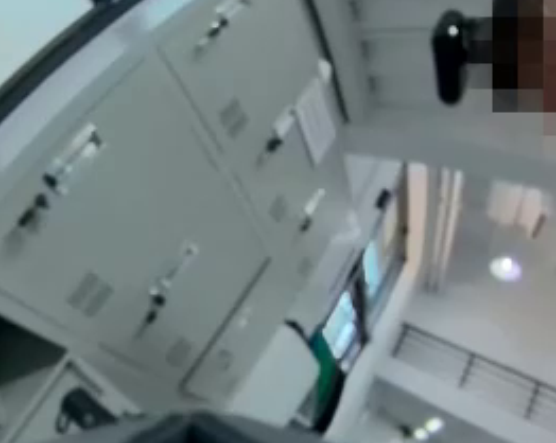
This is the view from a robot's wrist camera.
Pixel (453, 162) has a depth from the camera of 1.84 m.
Pixel (141, 102) and pixel (453, 162) sit about 1.84 m from each other.
Depth-wise, of pixel (291, 87) and pixel (259, 47), the nearer is pixel (259, 47).
Looking through the camera, pixel (431, 437) is about 5.29 m away.
